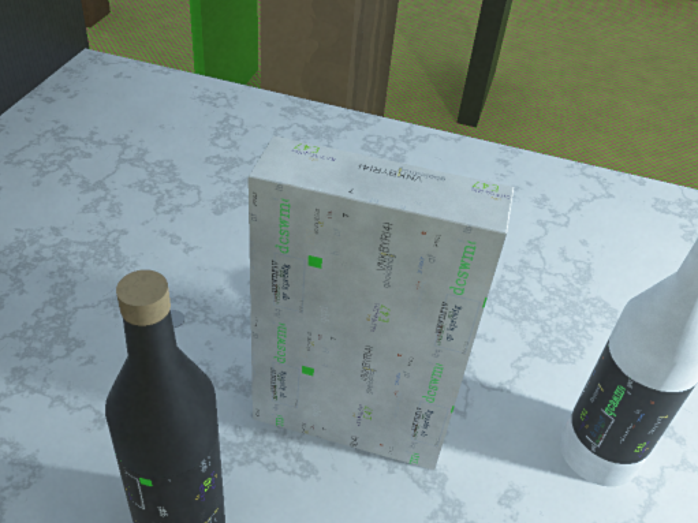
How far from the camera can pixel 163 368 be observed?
0.459 metres

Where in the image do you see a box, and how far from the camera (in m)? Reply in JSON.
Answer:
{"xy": [366, 294], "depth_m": 0.560}

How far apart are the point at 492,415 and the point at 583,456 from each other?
97 mm

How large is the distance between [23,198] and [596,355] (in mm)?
728

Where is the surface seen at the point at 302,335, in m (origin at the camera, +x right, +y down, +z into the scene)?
(-0.039, 0.062, 0.613)

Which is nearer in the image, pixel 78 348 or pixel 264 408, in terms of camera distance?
pixel 264 408

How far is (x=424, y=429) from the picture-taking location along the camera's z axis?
65.6 centimetres

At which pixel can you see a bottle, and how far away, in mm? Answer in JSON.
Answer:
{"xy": [654, 358], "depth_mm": 577}

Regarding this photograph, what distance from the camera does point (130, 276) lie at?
1.419 ft

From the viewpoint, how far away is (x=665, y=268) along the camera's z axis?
3.052 ft

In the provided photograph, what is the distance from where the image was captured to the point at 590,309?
86.7cm

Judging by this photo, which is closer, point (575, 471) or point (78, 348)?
point (575, 471)

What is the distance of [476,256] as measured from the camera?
507 millimetres

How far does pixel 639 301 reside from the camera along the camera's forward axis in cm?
59.2

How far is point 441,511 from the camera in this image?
26.24 inches

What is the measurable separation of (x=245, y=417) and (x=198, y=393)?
0.240m

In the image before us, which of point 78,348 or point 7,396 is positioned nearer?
point 7,396

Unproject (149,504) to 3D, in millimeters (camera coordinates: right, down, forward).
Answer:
(-146, 178, 532)

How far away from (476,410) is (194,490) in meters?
0.326
